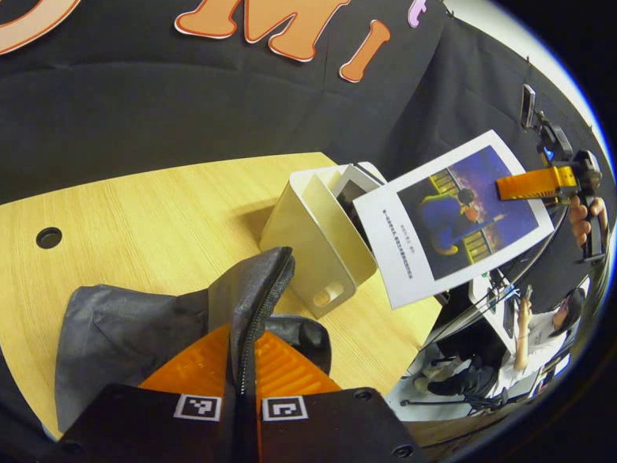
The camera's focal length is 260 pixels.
Pick the nearer of point x=39, y=187 and point x=45, y=130. point x=45, y=130
Can you tell me which is farther away, point x=170, y=412 or point x=73, y=309? point x=73, y=309
Is point x=412, y=373 in excess of 62 cm from the lens? yes
What is the depth value of point x=52, y=153? 28.1 cm
